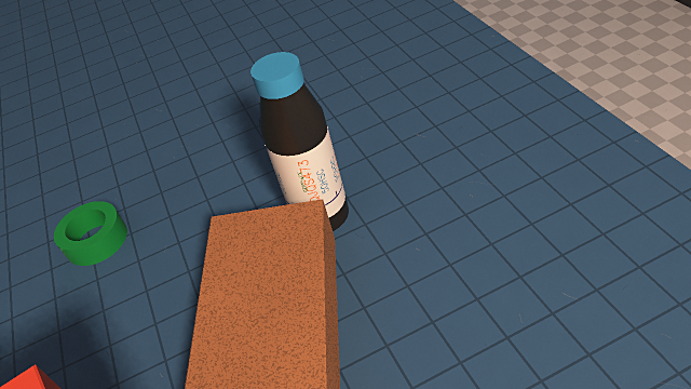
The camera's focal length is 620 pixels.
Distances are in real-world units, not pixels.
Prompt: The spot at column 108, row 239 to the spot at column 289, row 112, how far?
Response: 0.189 m

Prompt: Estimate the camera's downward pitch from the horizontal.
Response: 44°

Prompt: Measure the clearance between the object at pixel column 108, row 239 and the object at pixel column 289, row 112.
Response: 0.135 m

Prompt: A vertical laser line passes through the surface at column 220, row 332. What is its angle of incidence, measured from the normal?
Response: 0°

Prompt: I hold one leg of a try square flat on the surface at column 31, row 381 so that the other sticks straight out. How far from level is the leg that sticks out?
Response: 89°

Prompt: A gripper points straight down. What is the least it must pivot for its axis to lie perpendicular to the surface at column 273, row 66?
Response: 0°

